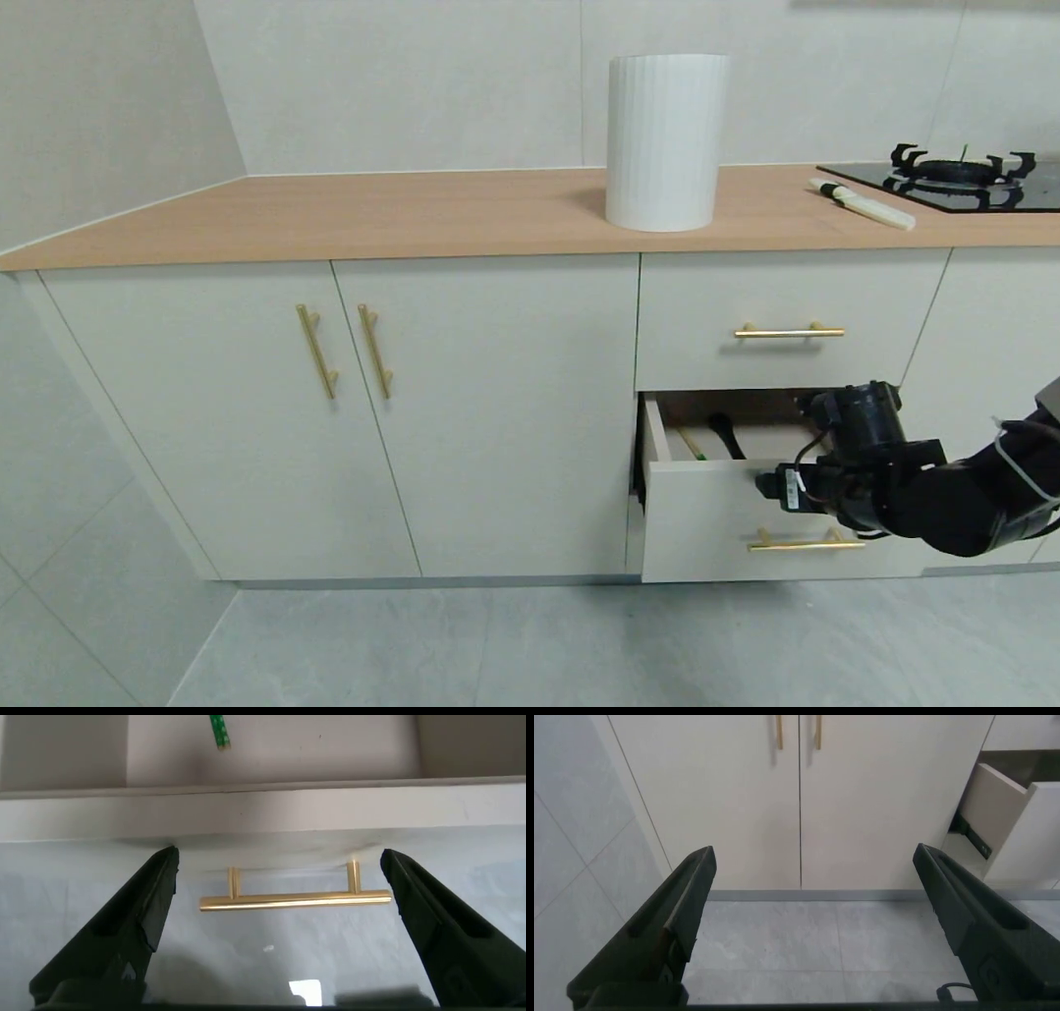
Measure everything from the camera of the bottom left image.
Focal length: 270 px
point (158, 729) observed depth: 11 inches
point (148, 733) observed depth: 11 inches
